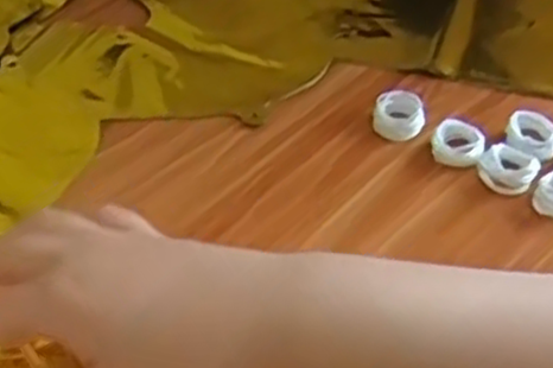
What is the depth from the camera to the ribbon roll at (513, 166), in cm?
47.0
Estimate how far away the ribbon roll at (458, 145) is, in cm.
48.4
